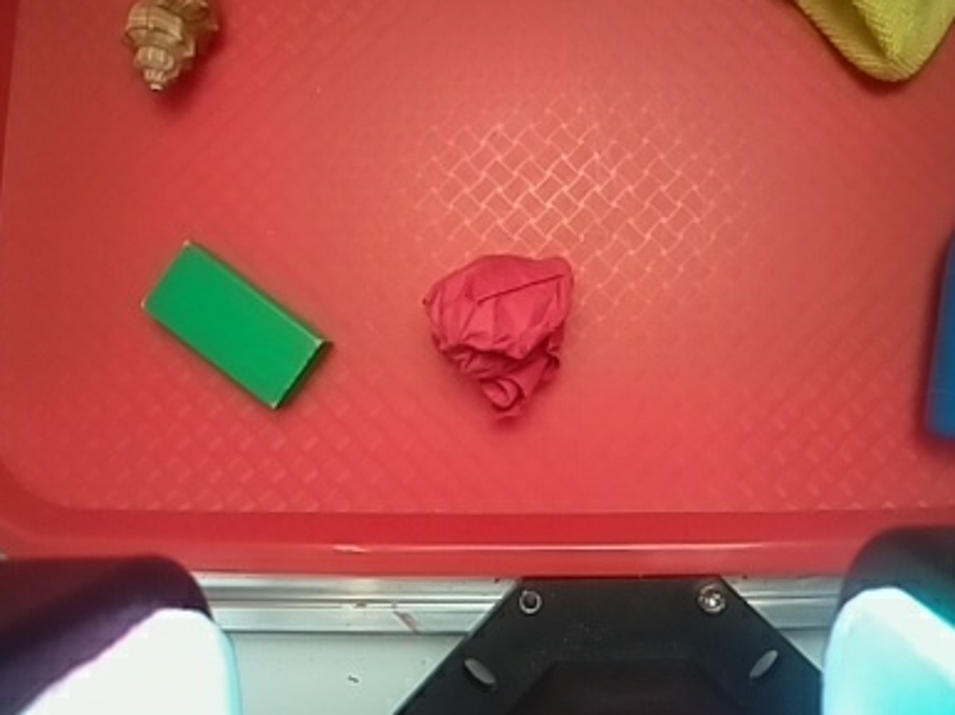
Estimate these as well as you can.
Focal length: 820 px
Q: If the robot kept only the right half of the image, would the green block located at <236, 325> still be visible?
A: No.
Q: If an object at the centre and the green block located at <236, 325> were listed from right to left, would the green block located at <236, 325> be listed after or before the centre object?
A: After.
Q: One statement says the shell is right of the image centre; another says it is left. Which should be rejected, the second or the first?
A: The first.
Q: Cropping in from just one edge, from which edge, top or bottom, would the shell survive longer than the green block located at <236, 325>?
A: Bottom.
